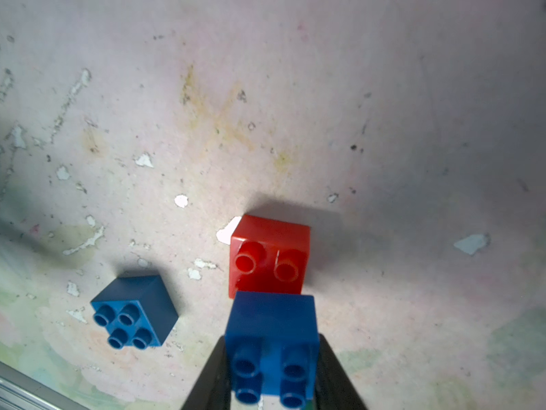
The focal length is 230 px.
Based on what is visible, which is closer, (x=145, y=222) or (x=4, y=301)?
(x=145, y=222)

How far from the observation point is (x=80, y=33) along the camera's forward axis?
0.09 meters

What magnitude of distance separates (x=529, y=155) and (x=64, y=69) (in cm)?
18.6

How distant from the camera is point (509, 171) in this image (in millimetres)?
89

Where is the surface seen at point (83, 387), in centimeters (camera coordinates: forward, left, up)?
(19.3, 16.8, -15.0)

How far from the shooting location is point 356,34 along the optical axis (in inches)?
3.16

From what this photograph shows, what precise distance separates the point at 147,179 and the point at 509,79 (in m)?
0.14

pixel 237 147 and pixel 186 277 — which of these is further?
pixel 186 277

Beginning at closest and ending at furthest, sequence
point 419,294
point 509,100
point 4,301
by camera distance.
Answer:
point 509,100 → point 419,294 → point 4,301

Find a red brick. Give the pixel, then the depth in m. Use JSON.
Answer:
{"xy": [270, 257], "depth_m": 0.091}

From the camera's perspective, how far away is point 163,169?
0.11 metres

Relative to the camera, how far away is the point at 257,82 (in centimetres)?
8.9

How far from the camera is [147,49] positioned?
0.297ft

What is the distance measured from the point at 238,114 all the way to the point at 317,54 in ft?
0.12

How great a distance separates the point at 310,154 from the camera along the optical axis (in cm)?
9.6

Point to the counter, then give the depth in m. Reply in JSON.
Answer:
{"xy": [289, 107], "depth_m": 0.091}

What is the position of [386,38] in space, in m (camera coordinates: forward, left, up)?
(0.079, -0.038, 0.052)

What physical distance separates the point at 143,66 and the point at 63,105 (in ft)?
0.15

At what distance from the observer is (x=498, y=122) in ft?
0.28

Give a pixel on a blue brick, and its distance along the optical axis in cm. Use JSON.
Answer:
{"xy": [270, 320], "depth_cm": 8.0}
